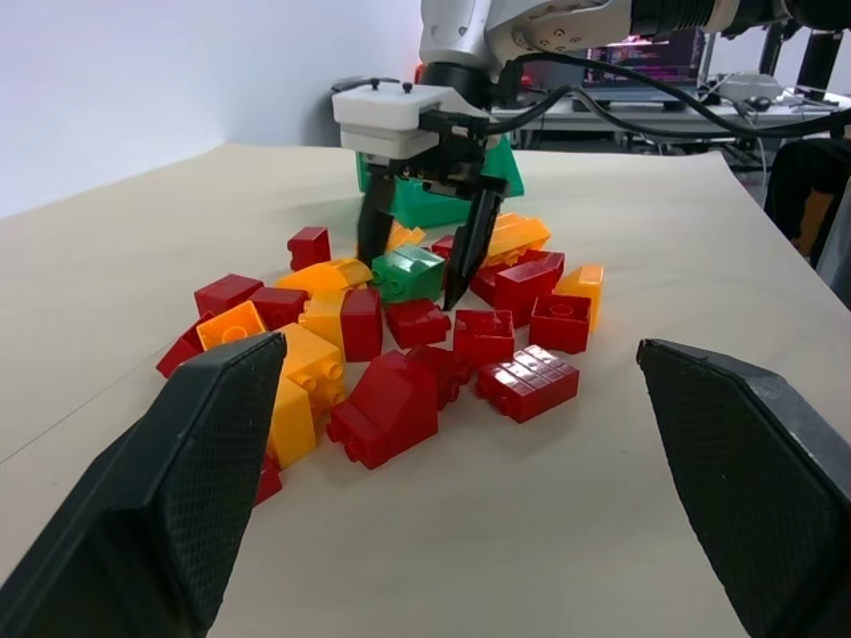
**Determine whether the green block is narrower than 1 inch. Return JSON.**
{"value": false}

